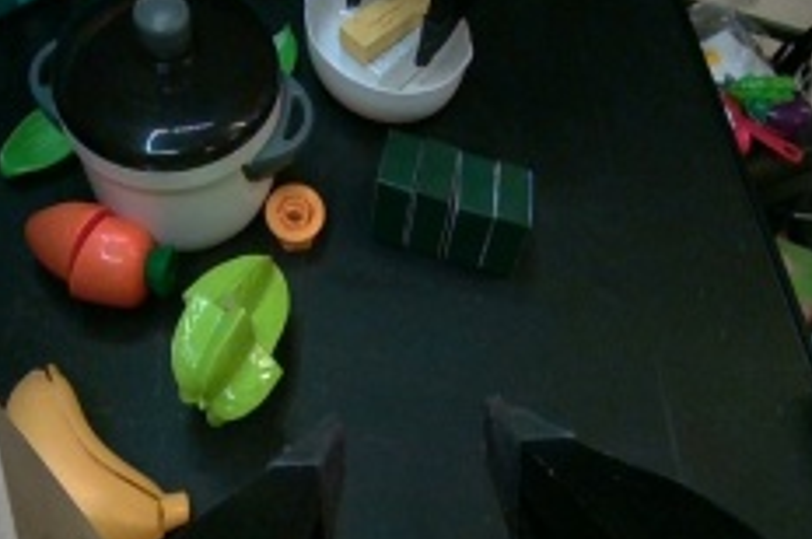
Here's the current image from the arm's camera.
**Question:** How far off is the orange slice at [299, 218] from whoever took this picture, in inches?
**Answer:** 13.4 inches

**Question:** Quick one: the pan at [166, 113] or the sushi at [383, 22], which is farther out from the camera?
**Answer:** The sushi

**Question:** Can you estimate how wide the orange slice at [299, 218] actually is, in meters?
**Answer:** 0.036 meters

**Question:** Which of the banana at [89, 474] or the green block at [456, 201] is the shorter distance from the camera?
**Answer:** The banana

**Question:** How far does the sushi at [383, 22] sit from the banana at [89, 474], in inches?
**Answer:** 11.7 inches

